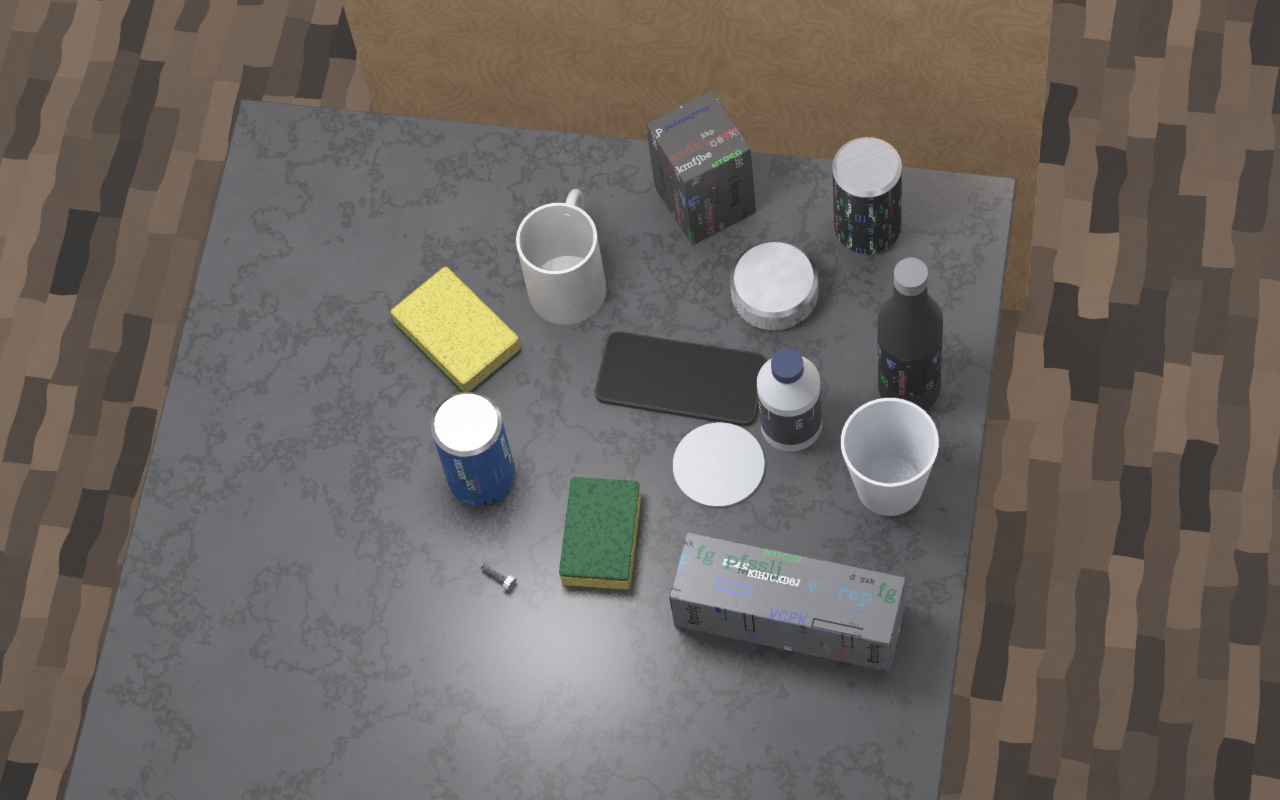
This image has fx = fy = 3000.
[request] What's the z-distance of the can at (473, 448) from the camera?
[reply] around 2.75 m
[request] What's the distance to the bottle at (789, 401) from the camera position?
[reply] around 2.77 m
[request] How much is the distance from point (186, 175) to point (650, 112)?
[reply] around 0.80 m
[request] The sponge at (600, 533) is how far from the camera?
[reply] around 2.81 m
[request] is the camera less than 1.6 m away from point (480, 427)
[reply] no
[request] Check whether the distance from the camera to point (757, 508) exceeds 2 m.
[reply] yes
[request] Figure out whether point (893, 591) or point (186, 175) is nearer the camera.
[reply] point (893, 591)
